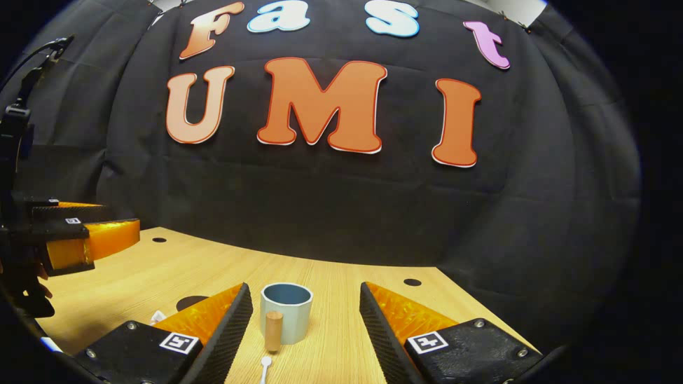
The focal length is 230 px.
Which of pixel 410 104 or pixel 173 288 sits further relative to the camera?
pixel 410 104

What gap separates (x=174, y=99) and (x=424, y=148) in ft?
2.908

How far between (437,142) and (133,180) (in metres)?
1.107

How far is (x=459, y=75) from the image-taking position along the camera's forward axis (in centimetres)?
54.5

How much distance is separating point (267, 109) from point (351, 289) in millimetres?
599

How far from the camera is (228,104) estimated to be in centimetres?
60.5

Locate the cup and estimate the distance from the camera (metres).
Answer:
(286, 310), 0.249 metres

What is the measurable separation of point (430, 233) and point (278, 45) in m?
0.828

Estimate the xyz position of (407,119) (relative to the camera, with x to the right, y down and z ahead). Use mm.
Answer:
(192, -227, 589)

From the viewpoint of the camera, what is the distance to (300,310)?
0.843ft

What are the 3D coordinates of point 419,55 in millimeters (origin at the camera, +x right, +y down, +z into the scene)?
(265, -467, 544)

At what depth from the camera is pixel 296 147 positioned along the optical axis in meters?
0.627

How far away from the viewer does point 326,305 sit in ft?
1.283

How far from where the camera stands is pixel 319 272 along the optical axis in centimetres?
55.7

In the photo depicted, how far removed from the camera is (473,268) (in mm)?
665

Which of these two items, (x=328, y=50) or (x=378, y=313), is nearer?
(x=378, y=313)

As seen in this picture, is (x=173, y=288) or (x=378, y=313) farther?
(x=173, y=288)

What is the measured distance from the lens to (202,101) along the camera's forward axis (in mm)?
603
